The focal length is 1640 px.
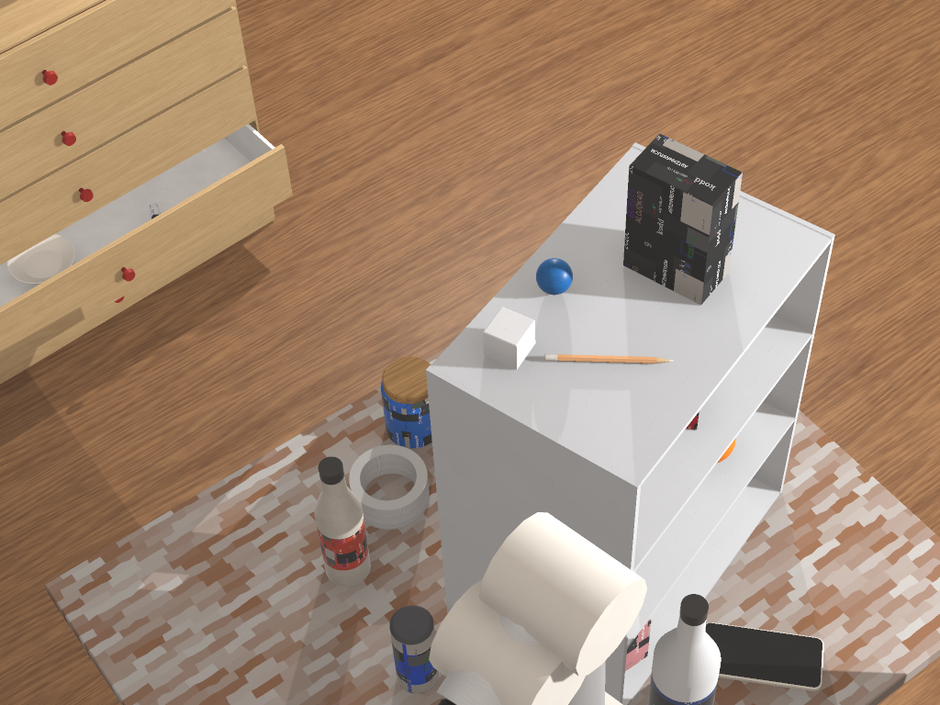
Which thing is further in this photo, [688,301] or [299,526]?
[299,526]

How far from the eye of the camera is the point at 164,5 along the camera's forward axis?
10.324 ft

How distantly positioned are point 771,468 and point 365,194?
5.988 ft

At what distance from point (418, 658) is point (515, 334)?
0.488 m

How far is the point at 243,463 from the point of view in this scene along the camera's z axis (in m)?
3.340

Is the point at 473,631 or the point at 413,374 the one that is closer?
the point at 473,631

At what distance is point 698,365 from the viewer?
5.598ft

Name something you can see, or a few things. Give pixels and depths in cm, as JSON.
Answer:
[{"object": "jar", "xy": [407, 402], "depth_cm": 219.2}, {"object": "box", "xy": [680, 218], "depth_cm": 168.0}]

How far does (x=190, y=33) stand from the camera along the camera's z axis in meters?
3.235

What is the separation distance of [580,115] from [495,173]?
282 mm

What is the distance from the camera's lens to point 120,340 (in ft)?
11.662

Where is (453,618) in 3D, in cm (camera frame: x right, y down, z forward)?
(-1.5, 25.6, 158.3)

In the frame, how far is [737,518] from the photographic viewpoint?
2.179 m

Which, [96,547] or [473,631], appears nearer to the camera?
[473,631]

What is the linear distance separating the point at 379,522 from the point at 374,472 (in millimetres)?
82

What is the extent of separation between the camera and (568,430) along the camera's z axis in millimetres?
1660

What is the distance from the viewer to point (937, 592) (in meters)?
2.107

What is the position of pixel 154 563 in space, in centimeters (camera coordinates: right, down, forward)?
(-41.8, 27.9, 217.4)
